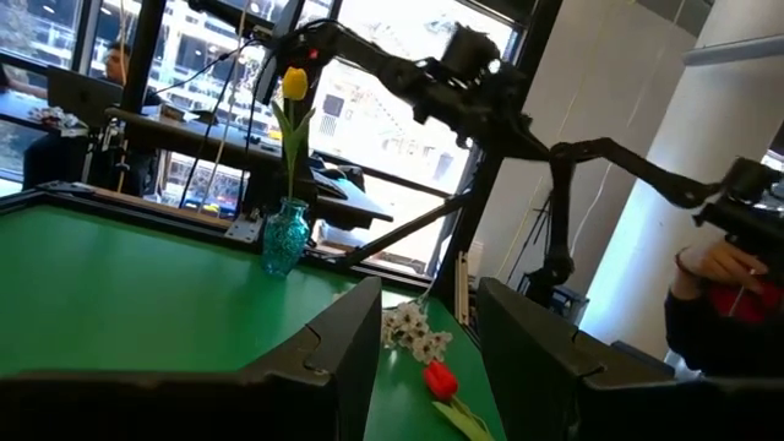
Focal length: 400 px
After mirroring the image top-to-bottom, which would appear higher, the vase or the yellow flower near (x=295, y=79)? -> the vase
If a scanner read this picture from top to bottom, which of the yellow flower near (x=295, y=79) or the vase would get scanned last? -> the vase
